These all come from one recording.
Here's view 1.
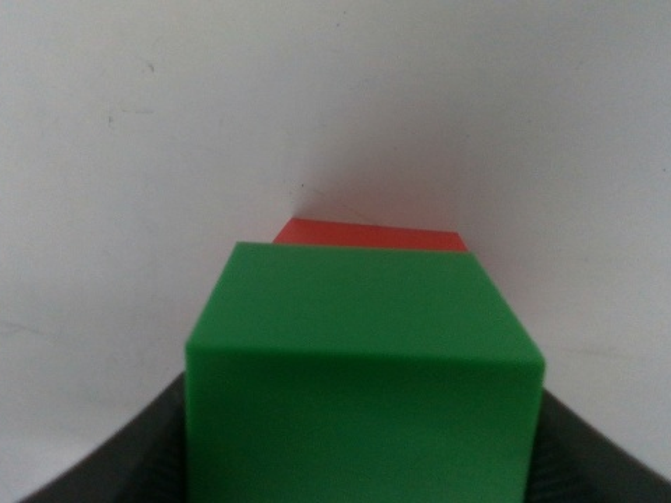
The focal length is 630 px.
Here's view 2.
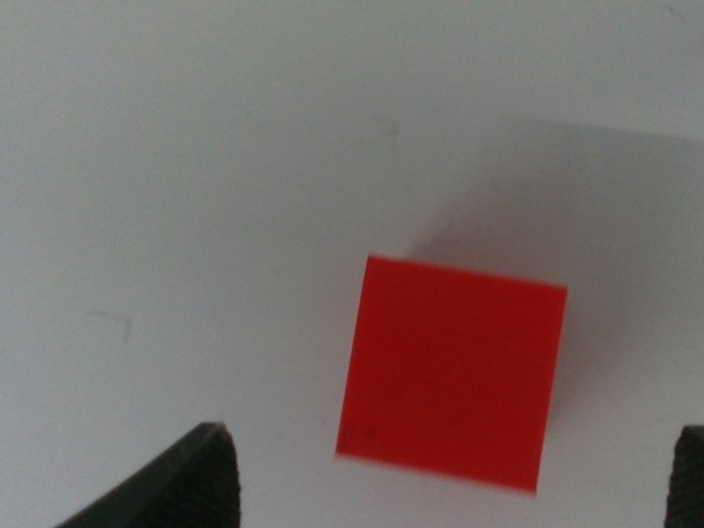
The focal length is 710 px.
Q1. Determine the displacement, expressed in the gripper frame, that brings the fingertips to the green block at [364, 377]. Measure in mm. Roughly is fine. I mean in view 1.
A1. 1 mm right, then 24 mm up, then 23 mm back

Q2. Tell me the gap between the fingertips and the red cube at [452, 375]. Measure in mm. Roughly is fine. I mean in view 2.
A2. about 52 mm

